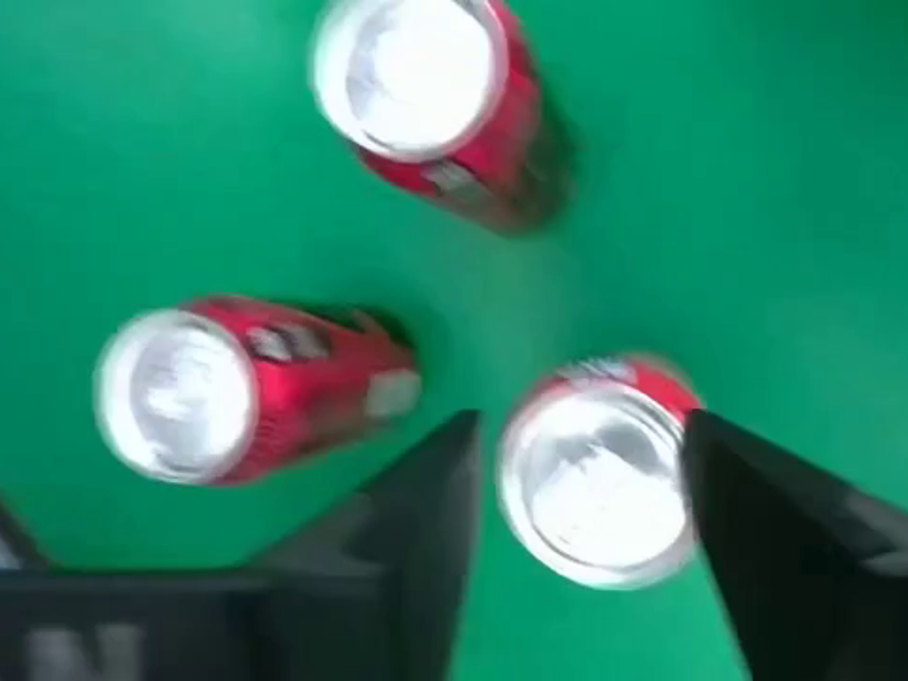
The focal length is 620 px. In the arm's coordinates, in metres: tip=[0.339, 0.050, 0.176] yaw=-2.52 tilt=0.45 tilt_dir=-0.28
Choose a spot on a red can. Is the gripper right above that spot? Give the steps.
Red can: pixel (430, 93)
Going straight down, the gripper lands at: (639, 406)
Offset right in the image ≈ -0.058 m
Offset up in the image ≈ 0.087 m
Image right, in the arm's axes = (cos(yaw), sin(yaw)) = (cos(-2.52), sin(-2.52)) = (-0.813, -0.582)
Image up, in the arm's axes = (-sin(yaw), cos(yaw)) = (0.582, -0.813)
Move = offset right × image right + offset up × image up = -0.058 × (-0.813, -0.582) + 0.087 × (0.582, -0.813) = (0.098, -0.037) m
New position = tip + move = (0.339, 0.050) + (0.098, -0.037) = (0.437, 0.013) m
Distance to move = √(0.098² + (-0.037)²) = 0.105 m
Lined up (within 0.02 m)? 0.105 ≥ 0.02, so no
